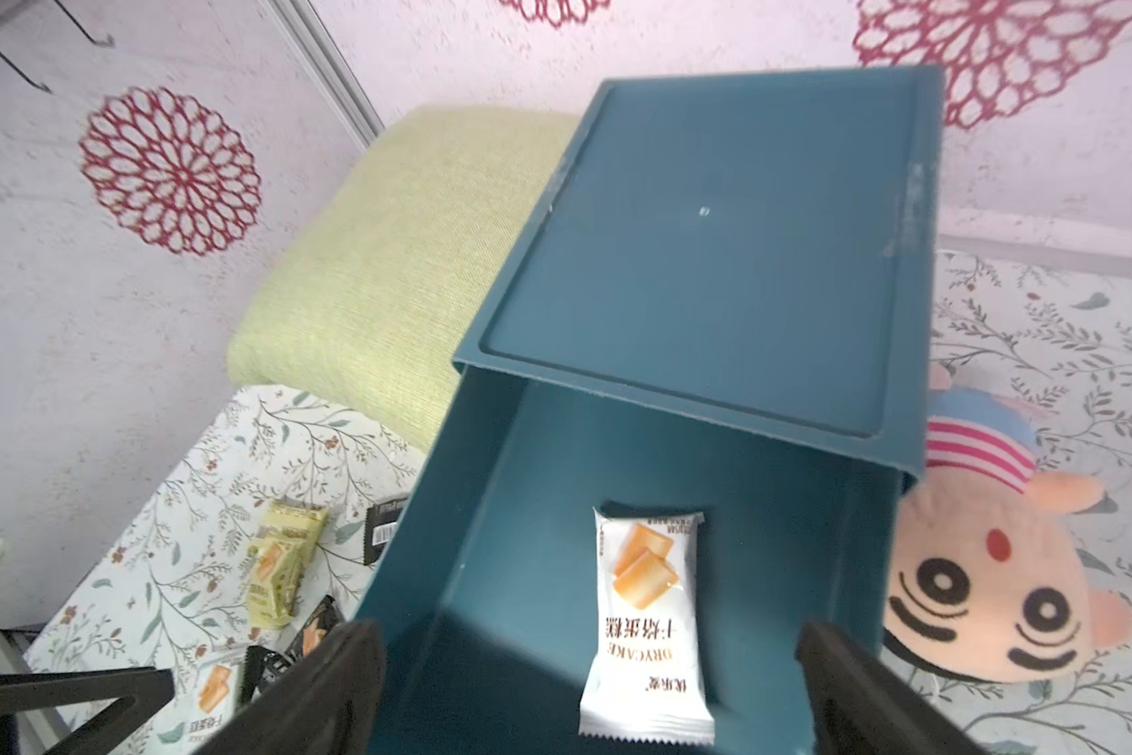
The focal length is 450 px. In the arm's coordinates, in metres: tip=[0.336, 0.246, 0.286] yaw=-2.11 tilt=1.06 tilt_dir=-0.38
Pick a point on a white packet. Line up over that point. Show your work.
White packet: pixel (645, 694)
Going straight down, the gripper lands at: (659, 678)
Error right in the image ≈ -0.006 m
Error up in the image ≈ -0.005 m
Image right, in the arm's axes = (cos(yaw), sin(yaw)) = (cos(-2.11), sin(-2.11)) = (-0.513, -0.858)
Image up, in the arm's axes = (-sin(yaw), cos(yaw)) = (0.858, -0.513)
Move = error right × image right + error up × image up = -0.006 × (-0.513, -0.858) + (-0.005) × (0.858, -0.513) = (-0.001, 0.008) m
Target = tip + move = (0.336, 0.246) + (-0.001, 0.008) = (0.335, 0.254) m
Length of the move = √((-0.001)² + 0.008²) = 0.008 m
Lined up before the move (within 0.02 m)? 0.008 < 0.02, so yes
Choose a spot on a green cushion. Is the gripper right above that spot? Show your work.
Green cushion: pixel (363, 308)
Going straight down, the gripper lands at: (659, 678)
Error right in the image ≈ -0.237 m
Error up in the image ≈ 0.257 m
Image right, in the arm's axes = (cos(yaw), sin(yaw)) = (cos(-2.11), sin(-2.11)) = (-0.513, -0.858)
Image up, in the arm's axes = (-sin(yaw), cos(yaw)) = (0.858, -0.513)
Move = error right × image right + error up × image up = -0.237 × (-0.513, -0.858) + 0.257 × (0.858, -0.513) = (0.342, 0.072) m
Target = tip + move = (0.336, 0.246) + (0.342, 0.072) = (0.678, 0.318) m
Length of the move = √(0.342² + 0.072²) = 0.349 m
Lined up (within 0.02 m)? 0.349 ≥ 0.02, so no
